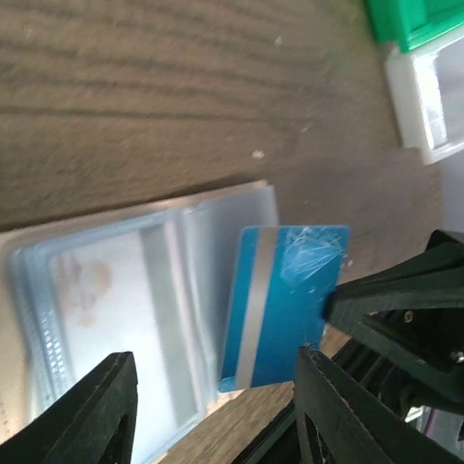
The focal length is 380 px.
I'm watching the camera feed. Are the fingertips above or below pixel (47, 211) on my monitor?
below

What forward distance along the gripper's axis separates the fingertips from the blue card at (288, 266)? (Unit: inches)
2.9

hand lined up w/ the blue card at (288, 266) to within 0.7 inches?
no

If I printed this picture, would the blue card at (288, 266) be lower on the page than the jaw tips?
no

